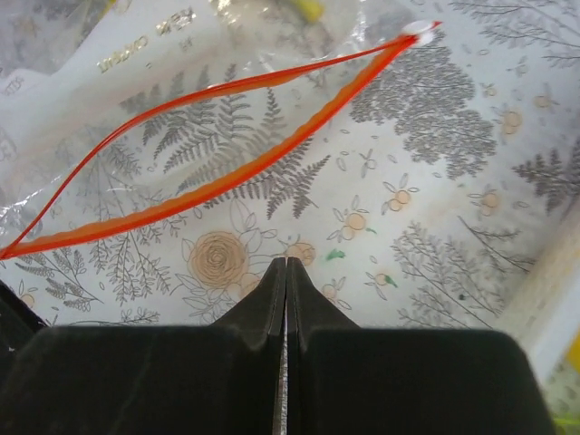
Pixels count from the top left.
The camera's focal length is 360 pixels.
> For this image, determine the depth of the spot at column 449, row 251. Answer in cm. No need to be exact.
24 cm
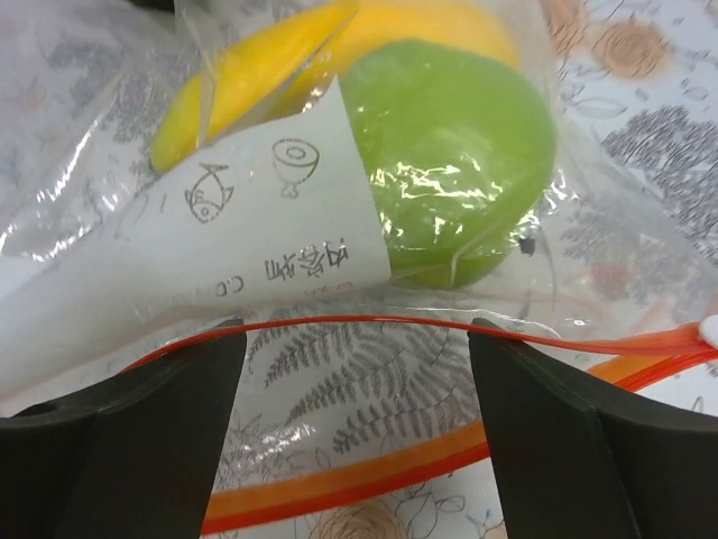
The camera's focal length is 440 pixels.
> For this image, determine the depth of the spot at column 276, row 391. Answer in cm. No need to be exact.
18 cm
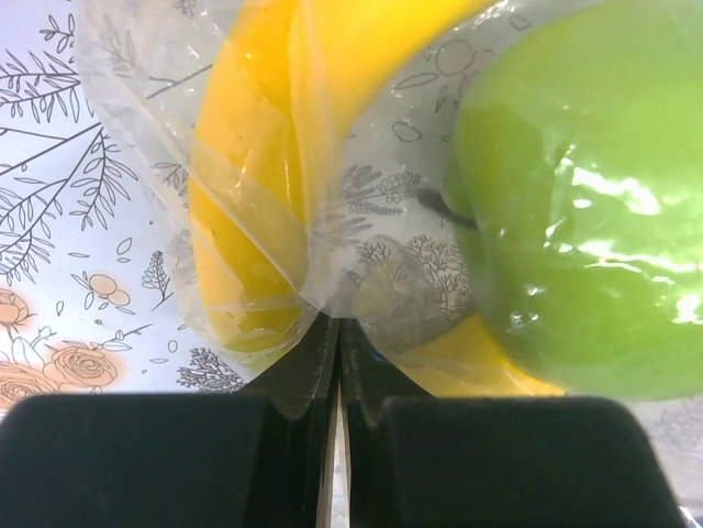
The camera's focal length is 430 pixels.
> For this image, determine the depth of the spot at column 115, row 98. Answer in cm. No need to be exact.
12 cm
